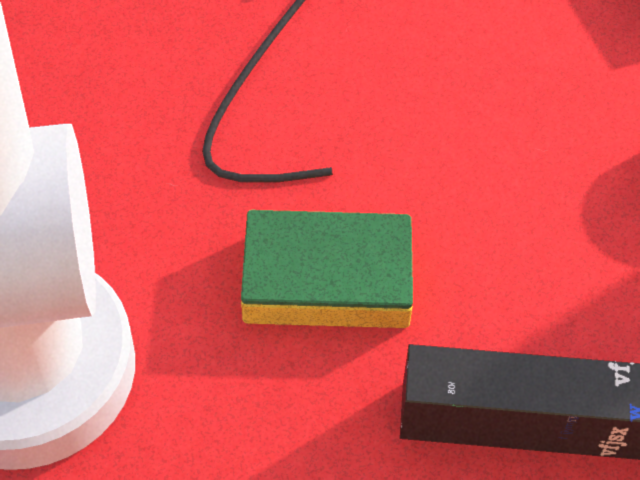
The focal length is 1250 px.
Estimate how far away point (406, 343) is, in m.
0.786
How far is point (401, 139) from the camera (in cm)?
87.9
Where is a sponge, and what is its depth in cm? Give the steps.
Pixel: (327, 269)
Edge pixels: (243, 266), (412, 271)
Size in pixels = sqrt((412 - 243)^2 + (271 - 266)^2) = 169 px
Real size: about 10.5 cm
Distance = focal length * real size / size in pixels = 1250 * 10.5 / 169 = 77.7 cm
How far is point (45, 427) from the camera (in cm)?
71.2
